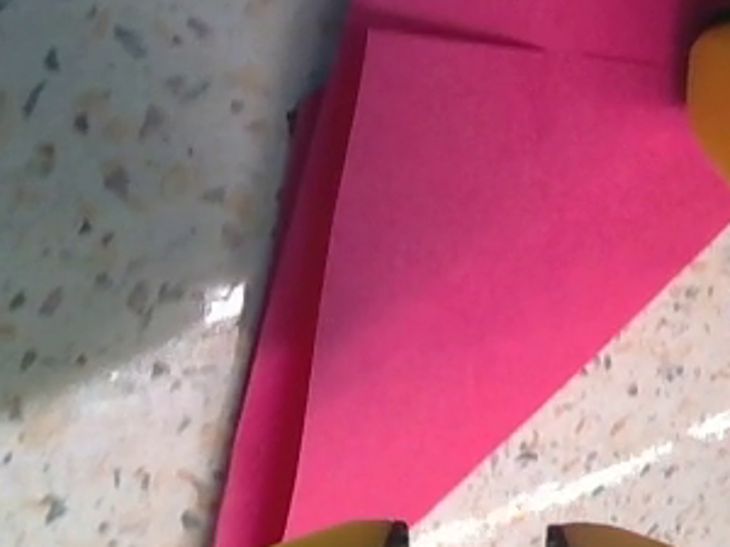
1. Depth reading at the surface at <553, 489>? Reply in plain English.
It's 6.1 inches away.
2. Depth reading at the surface at <395, 96>? Reply in plain English.
It's 4.4 inches away.
3. Depth reading at the surface at <103, 397>? Reply in plain English.
It's 4.4 inches away.
4. Depth reading at the surface at <719, 52>? Reply in plain English.
It's 4.6 inches away.
